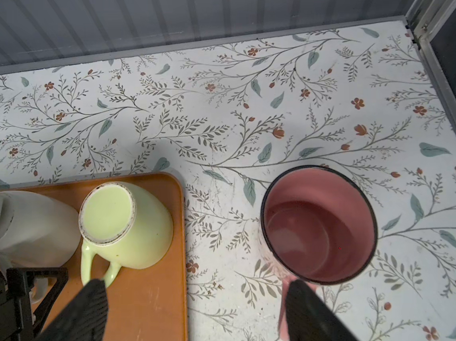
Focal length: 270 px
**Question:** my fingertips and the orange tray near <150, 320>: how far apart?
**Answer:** 252 millimetres

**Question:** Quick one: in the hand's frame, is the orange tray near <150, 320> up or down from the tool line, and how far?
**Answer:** down 213 millimetres

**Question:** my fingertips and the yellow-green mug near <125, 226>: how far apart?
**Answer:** 167 millimetres

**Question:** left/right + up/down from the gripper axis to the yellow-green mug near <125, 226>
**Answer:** left 69 millimetres, then down 86 millimetres

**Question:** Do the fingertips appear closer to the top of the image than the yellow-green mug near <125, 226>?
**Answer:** no

